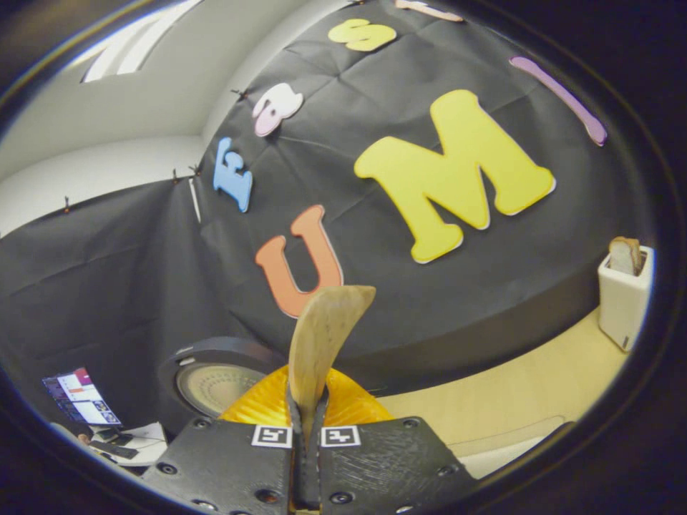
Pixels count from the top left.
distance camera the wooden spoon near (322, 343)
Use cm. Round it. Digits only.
10
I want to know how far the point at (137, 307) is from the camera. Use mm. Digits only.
699
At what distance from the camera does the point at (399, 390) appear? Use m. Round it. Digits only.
0.57
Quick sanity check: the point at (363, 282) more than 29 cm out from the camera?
Yep
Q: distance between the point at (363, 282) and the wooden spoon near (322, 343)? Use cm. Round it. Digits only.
48
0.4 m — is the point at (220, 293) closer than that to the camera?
Nope
